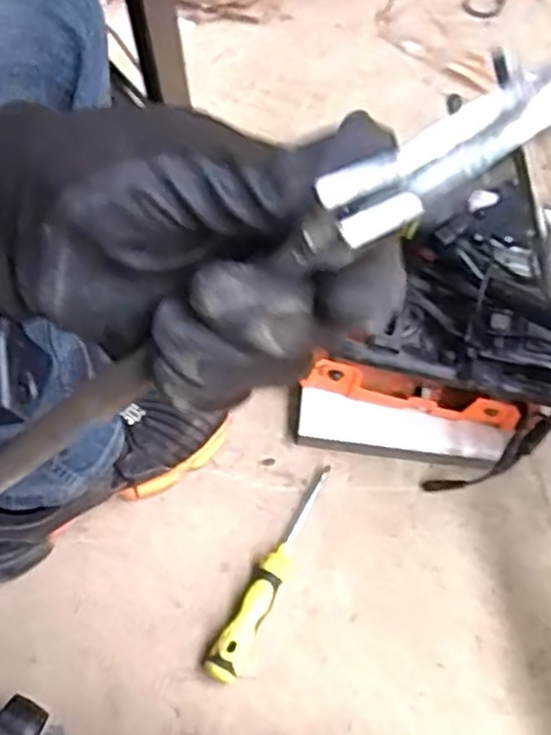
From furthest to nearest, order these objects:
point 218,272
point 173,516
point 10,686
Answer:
point 173,516, point 10,686, point 218,272

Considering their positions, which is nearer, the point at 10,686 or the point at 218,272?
the point at 218,272

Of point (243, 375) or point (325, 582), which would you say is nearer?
point (243, 375)

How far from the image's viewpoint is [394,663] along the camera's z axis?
61.0 cm

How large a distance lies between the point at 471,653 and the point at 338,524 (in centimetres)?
15.0

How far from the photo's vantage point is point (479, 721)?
1.941 ft

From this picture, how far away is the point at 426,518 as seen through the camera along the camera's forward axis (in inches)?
26.24

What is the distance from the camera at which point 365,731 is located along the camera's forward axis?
22.98 inches

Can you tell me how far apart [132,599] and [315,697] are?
0.558ft

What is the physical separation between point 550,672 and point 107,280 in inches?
21.62

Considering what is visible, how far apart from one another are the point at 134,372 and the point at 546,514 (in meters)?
0.535

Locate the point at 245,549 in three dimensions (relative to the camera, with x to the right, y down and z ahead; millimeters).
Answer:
(-27, 159, 642)

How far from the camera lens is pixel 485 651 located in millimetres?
618

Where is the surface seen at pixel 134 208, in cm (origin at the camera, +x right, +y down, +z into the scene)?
(-4.0, -4.5, 20.7)

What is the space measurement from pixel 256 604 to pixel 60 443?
1.246 ft

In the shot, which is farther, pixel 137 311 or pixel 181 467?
pixel 181 467

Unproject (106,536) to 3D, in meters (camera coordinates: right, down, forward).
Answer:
(-0.150, 0.149, 0.644)

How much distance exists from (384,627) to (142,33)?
49.4 cm

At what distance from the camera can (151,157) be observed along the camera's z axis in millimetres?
202

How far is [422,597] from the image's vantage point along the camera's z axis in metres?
0.635

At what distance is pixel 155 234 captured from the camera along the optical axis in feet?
0.694

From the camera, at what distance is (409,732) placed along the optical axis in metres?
0.584

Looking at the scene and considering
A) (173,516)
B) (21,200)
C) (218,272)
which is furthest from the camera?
(173,516)
